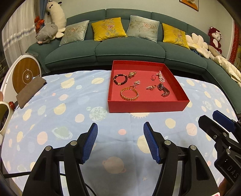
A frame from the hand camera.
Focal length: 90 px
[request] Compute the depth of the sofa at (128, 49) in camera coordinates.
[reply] It's roughly 30.8 inches from the lens.
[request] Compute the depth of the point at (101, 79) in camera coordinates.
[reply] It's roughly 14.4 inches from the lens.
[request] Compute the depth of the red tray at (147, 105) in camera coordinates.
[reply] It's roughly 9.3 inches from the lens.
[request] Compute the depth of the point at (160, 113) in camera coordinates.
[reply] It's roughly 10.1 inches from the lens.
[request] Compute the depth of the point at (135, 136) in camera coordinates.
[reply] It's roughly 8.4 inches from the lens.
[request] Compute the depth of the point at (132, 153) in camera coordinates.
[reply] It's roughly 7.3 inches from the lens.
